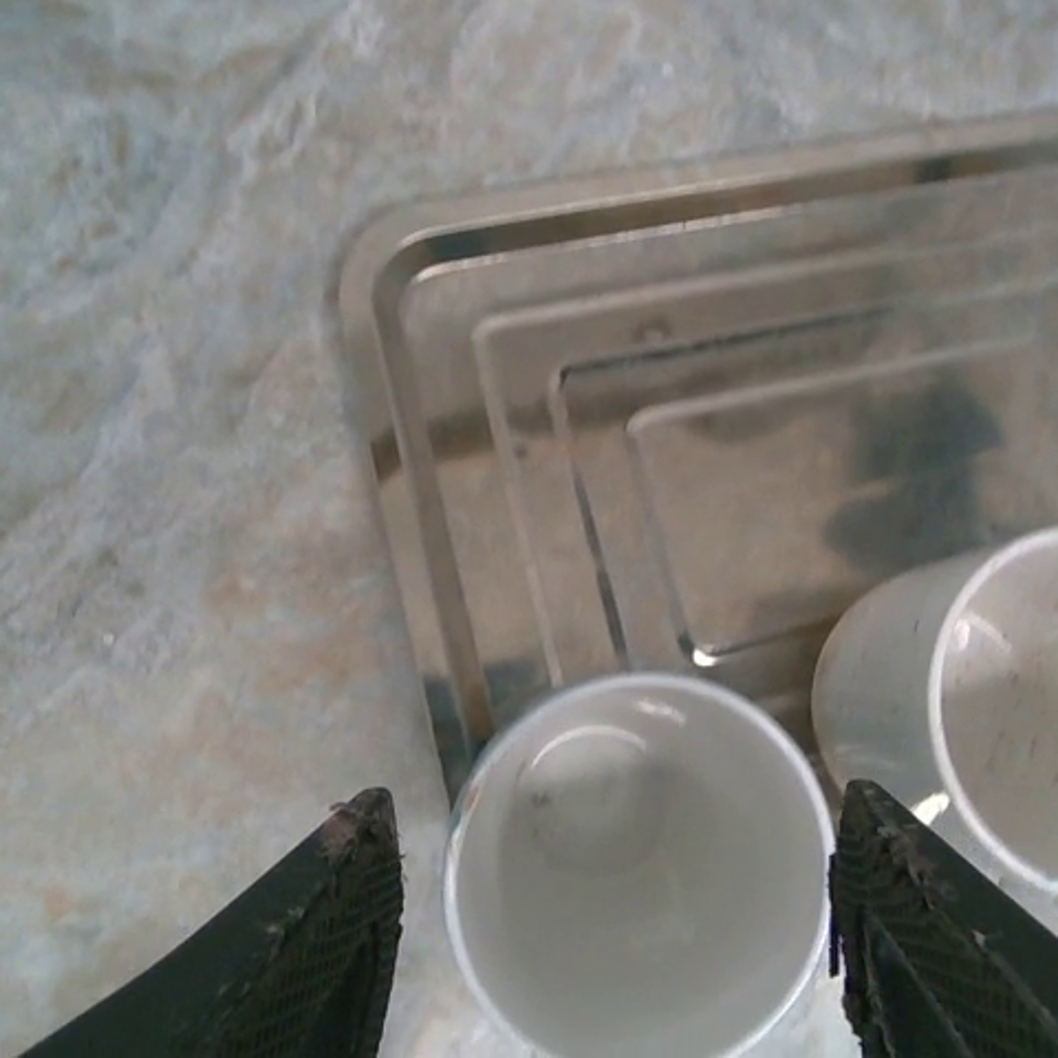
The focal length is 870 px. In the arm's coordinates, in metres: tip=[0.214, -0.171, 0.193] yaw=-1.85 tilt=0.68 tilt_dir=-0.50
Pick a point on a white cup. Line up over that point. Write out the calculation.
White cup: at (635, 887)
Spot straight below the gripper: (515, 741)
Offset right in the picture ≈ 0.035 m
Offset up in the picture ≈ -0.042 m
Picture right, in the arm's axes = (cos(yaw), sin(yaw)) = (cos(-1.85), sin(-1.85)) = (-0.276, -0.961)
Picture up, in the arm's axes = (-sin(yaw), cos(yaw)) = (0.961, -0.276)
Move = offset right * picture right + offset up * picture up = 0.035 * (-0.276, -0.961) + (-0.042) * (0.961, -0.276) = (-0.050, -0.022) m
New position = tip + move = (0.214, -0.171) + (-0.050, -0.022) = (0.164, -0.193) m
Length of the move = sqrt((-0.050)^2 + (-0.022)^2) = 0.055 m
Lined up before the move (within 0.02 m)? 0.055 >= 0.02, so no
